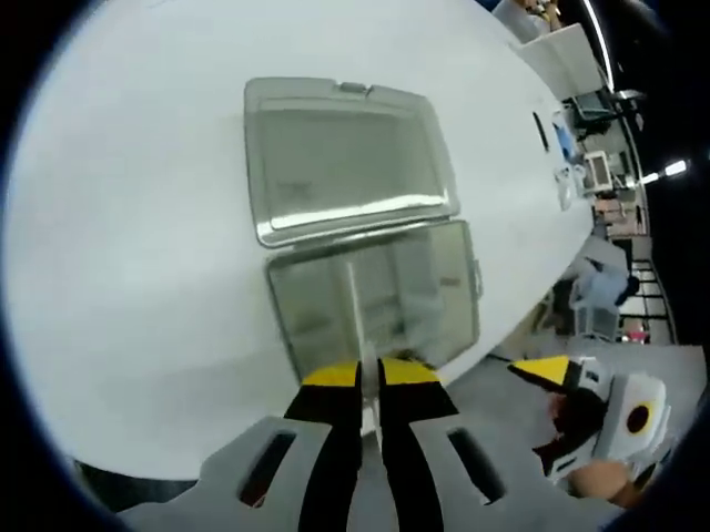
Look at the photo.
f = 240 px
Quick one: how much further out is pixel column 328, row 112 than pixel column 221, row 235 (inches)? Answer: 0.9 inches.
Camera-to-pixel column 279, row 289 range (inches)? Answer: 6.3 inches.
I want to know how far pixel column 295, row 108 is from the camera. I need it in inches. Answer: 5.7 inches.
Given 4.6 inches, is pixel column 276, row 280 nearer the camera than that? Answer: No.
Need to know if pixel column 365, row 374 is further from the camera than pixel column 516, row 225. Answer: No.
